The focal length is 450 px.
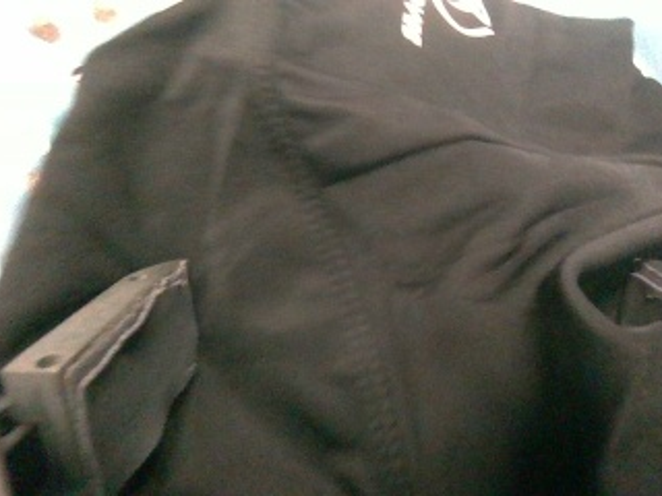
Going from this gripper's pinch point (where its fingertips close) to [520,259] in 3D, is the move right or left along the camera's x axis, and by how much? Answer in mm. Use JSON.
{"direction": "right", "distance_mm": 34}

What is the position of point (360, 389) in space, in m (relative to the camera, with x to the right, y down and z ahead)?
(0.007, 0.033, 0.106)

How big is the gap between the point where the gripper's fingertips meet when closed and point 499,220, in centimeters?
3.7

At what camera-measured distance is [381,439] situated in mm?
101

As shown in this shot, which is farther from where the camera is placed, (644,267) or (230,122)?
(230,122)

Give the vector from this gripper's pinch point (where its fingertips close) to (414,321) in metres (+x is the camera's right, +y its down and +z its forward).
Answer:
(0.005, 0.012, 0.007)

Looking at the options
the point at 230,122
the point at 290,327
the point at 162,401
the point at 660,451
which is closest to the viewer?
the point at 660,451

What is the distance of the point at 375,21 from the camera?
0.17m

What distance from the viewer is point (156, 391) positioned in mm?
88

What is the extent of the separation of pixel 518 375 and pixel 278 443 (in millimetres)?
58

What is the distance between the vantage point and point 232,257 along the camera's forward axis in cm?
12.9

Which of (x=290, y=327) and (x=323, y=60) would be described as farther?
(x=323, y=60)

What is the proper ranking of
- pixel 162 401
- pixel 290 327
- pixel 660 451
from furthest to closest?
pixel 290 327
pixel 162 401
pixel 660 451

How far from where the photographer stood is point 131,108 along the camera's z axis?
0.498 ft

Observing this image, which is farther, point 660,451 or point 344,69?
point 344,69

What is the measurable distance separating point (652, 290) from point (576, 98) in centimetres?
9.9

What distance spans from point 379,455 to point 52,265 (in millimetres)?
92

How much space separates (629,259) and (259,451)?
9.3 cm

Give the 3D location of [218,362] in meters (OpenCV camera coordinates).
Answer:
(-0.028, 0.029, 0.114)

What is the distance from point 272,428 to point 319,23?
13.9cm

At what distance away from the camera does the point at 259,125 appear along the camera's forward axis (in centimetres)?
14.8

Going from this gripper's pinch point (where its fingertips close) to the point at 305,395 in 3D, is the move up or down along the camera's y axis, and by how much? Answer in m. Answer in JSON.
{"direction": "down", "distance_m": 0.027}

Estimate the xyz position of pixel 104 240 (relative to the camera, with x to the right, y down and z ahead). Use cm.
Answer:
(-6.3, -0.2, 13.0)

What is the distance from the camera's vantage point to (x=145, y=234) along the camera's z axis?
137mm

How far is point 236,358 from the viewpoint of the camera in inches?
4.46

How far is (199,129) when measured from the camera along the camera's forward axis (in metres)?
0.15
